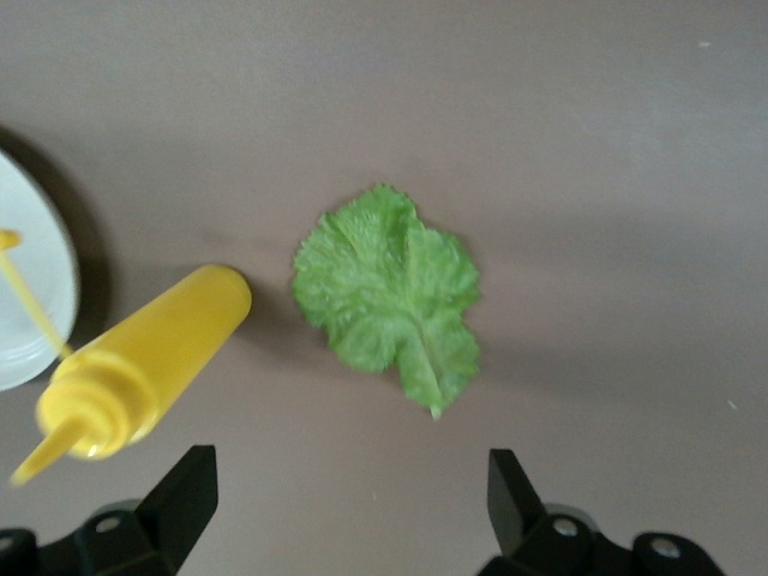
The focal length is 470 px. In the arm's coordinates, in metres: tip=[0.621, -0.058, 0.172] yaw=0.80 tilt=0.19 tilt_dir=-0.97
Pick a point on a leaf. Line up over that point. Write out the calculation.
Leaf: pixel (388, 282)
Spot straight below the gripper: (377, 309)
Offset right in the picture ~ 0.008 m
Offset up in the picture ~ 0.018 m
Picture right, in the arm's axes = (cos(yaw), sin(yaw)) = (cos(0.80), sin(0.80)) = (0.697, 0.717)
Picture up, in the arm's axes = (-sin(yaw), cos(yaw)) = (-0.717, 0.697)
Move = offset right * picture right + offset up * picture up = 0.008 * (0.697, 0.717) + 0.018 * (-0.717, 0.697) = (-0.007, 0.018) m
Goal = tip + move = (0.621, -0.058) + (-0.007, 0.018) = (0.614, -0.040) m
Length of the move = sqrt((-0.007)**2 + 0.018**2) = 0.019 m
Lined up to begin with (within 0.02 m)? 0.019 < 0.02, so yes
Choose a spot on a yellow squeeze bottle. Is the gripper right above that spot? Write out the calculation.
Yellow squeeze bottle: pixel (108, 395)
Spot straight below the gripper: (377, 309)
Offset right in the picture ~ -0.102 m
Offset up in the picture ~ 0.011 m, after correcting for the viewing angle (in raw pixels, the point is below the landing spot)
Picture right, in the arm's axes = (cos(yaw), sin(yaw)) = (cos(0.80), sin(0.80)) = (0.697, 0.717)
Picture up, in the arm's axes = (-sin(yaw), cos(yaw)) = (-0.717, 0.697)
Move = offset right * picture right + offset up * picture up = -0.102 * (0.697, 0.717) + 0.011 * (-0.717, 0.697) = (-0.079, -0.065) m
Goal = tip + move = (0.621, -0.058) + (-0.079, -0.065) = (0.542, -0.123) m
Length of the move = sqrt((-0.079)**2 + (-0.065)**2) = 0.102 m
Lined up (within 0.02 m)? 0.102 >= 0.02, so no
